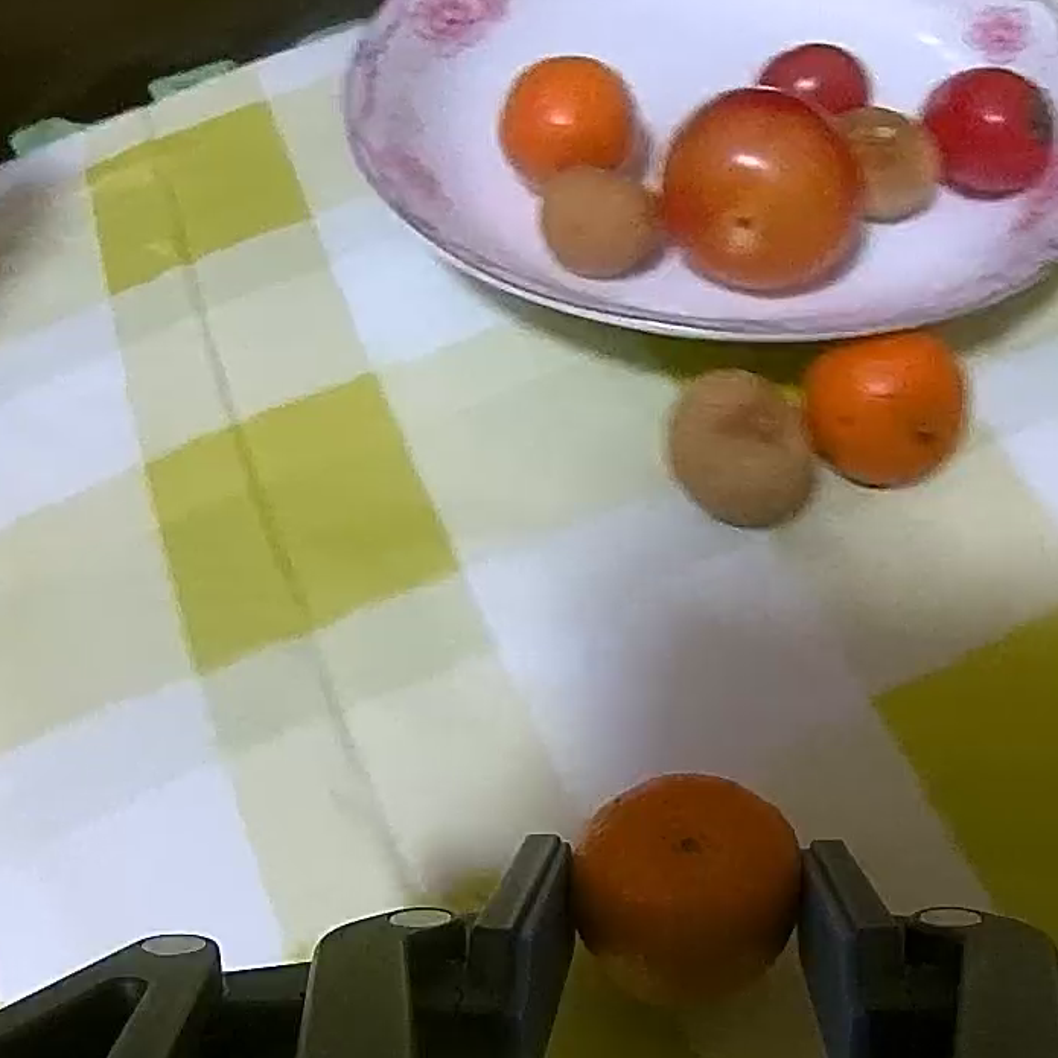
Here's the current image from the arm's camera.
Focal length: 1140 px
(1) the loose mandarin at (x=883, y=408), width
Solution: It measures about 32 mm.
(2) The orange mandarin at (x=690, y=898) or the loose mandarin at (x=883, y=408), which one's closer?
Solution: The orange mandarin is closer to the camera.
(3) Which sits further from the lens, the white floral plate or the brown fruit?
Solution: It's the white floral plate.
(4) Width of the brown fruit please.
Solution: Around 27 mm, I'd say.
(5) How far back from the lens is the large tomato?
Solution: The large tomato sits about 221 mm away.
